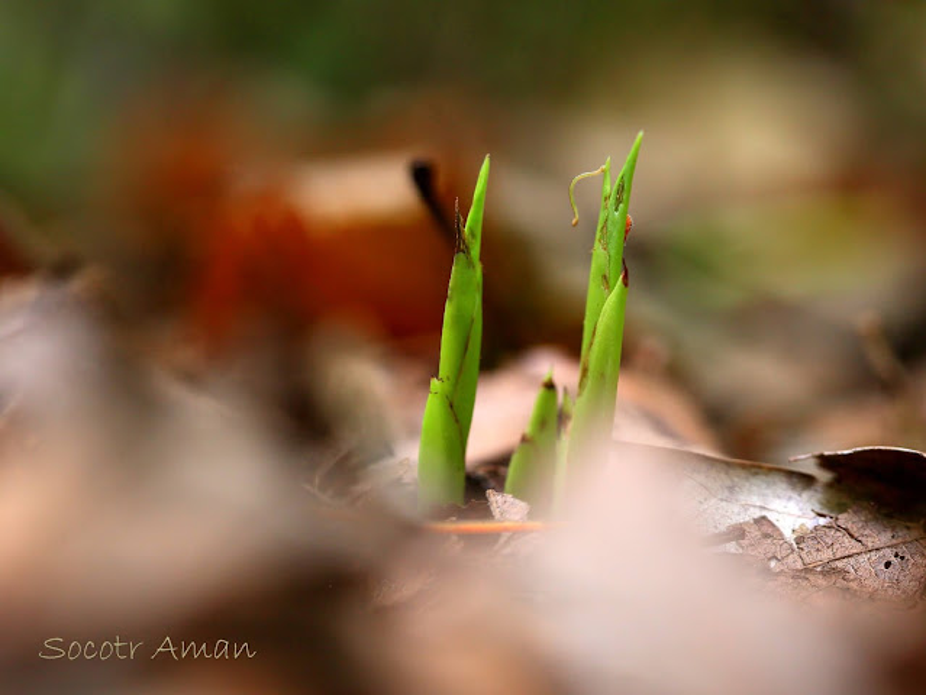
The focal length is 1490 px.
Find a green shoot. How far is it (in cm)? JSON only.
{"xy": [455, 365], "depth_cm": 23.6}
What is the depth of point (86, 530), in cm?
19.4
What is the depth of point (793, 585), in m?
0.223
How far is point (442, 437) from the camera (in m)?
0.239
